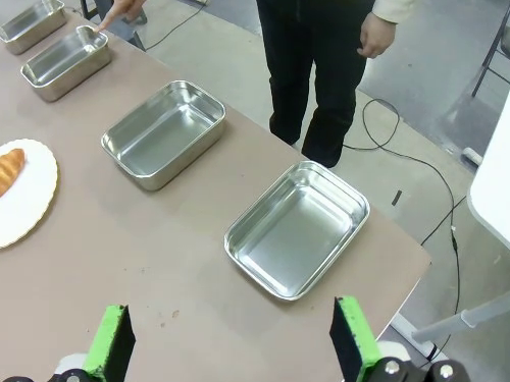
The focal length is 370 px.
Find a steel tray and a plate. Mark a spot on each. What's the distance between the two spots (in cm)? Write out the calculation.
Steel tray: pixel (154, 143), depth: about 62.0 cm
Plate: pixel (6, 221), depth: about 56.9 cm
Difference across the image: about 29.0 cm
Depth difference = 62.0 - 56.9 = 5.1 cm
Straight-line distance = sqrt(difference across the image^2 + depth difference^2) = sqrt(29.0^2 + 5.1^2) = 29.4 cm
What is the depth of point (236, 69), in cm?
198.5
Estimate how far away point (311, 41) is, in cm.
102.7
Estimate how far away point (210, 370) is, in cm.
44.3
